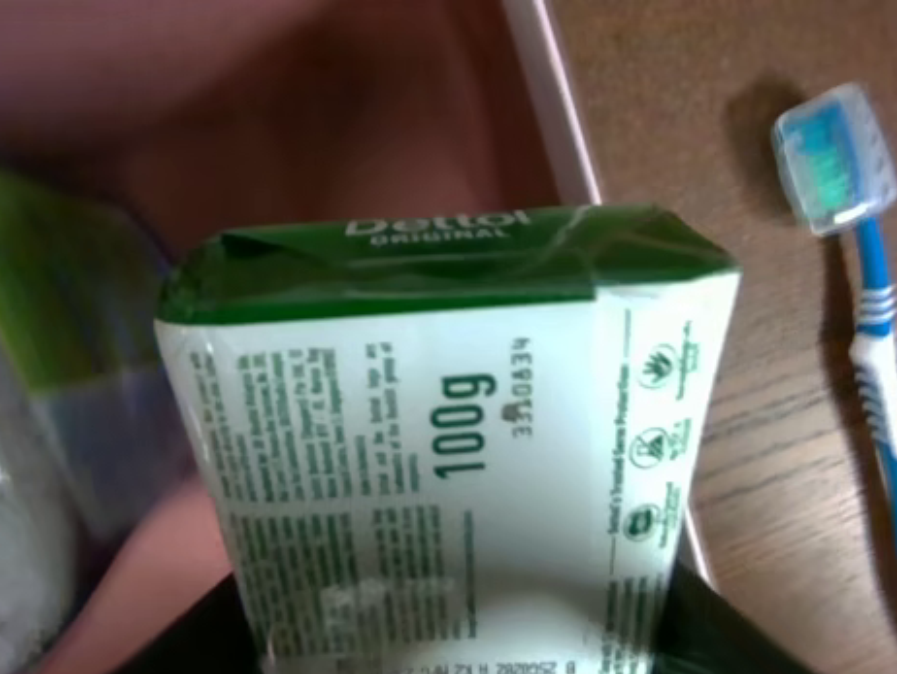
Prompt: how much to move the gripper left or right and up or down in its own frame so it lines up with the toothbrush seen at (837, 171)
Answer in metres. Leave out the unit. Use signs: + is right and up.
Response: +0.107, +0.039

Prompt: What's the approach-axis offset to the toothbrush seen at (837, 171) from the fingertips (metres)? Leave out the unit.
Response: 0.114

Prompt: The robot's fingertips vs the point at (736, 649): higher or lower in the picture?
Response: higher

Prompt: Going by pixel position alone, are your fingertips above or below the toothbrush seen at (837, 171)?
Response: below

